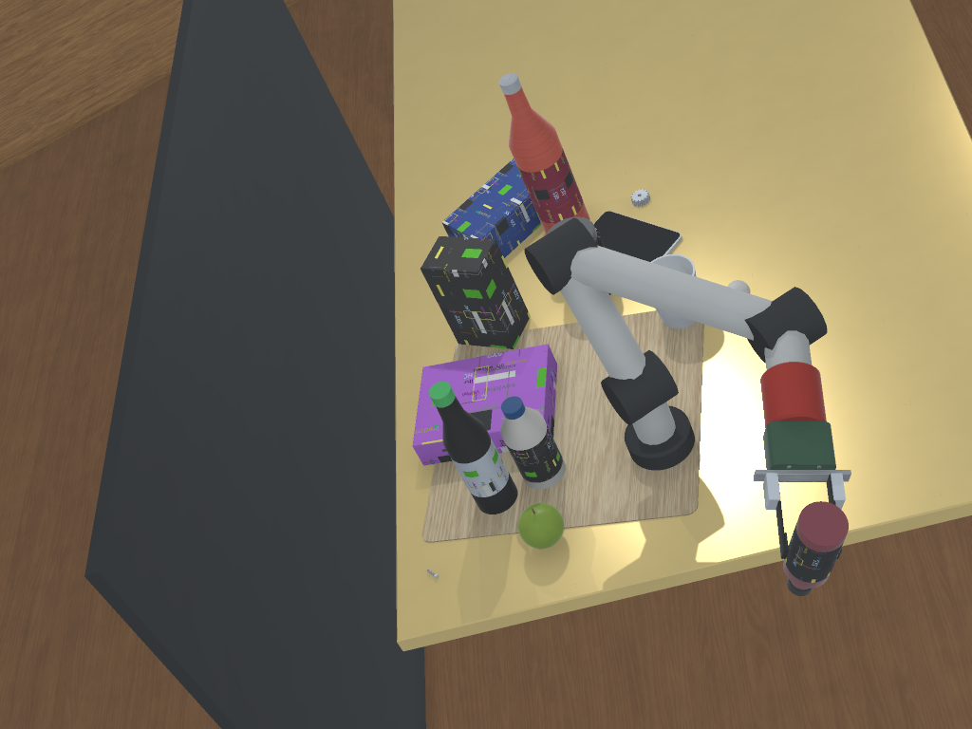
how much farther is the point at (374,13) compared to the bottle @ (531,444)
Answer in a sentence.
The point at (374,13) is more remote from the camera than the bottle @ (531,444) by 2.78 meters.
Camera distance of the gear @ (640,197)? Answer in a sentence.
The photo places the gear @ (640,197) at a depth of 2.45 meters.
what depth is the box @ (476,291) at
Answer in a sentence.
The box @ (476,291) has a depth from the camera of 2.25 meters.
